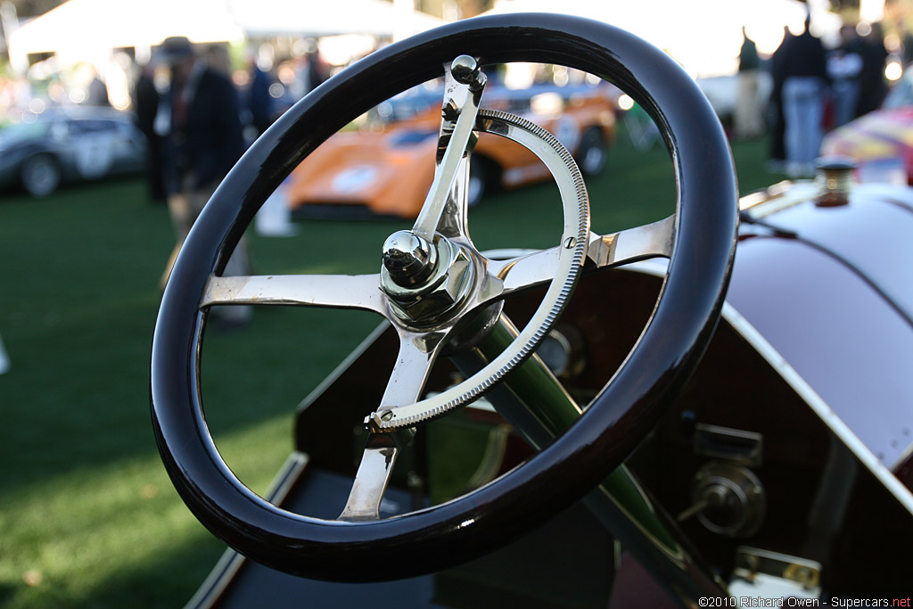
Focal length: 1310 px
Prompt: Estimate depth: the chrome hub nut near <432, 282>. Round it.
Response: roughly 0.88 m

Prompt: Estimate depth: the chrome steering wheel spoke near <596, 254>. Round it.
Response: roughly 0.89 m

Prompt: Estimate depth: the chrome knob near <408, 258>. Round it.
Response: roughly 0.87 m

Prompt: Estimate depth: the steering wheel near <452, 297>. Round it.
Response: roughly 0.89 m

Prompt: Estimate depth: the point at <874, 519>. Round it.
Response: roughly 1.18 m

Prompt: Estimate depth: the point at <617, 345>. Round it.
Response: roughly 1.32 m

